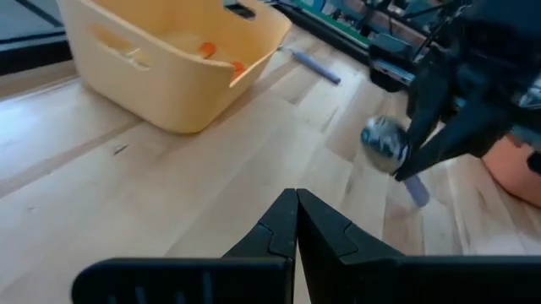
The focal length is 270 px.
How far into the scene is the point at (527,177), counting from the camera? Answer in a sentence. The point at (527,177) is at a depth of 38.7 centimeters.
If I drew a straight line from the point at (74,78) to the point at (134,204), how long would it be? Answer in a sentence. Measured point to point, the point at (74,78) and the point at (134,204) are 13.9 centimeters apart.
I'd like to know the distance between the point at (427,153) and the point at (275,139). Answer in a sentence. The point at (427,153) and the point at (275,139) are 13.7 centimeters apart.
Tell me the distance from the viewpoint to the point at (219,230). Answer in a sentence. The point at (219,230) is at a depth of 18.4 centimeters.
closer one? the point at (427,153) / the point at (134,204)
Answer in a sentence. From the camera's viewpoint, the closer of the point at (427,153) and the point at (134,204) is the point at (134,204).
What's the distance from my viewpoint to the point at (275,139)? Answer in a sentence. The range from the camera to the point at (275,139) is 28.0 centimeters.
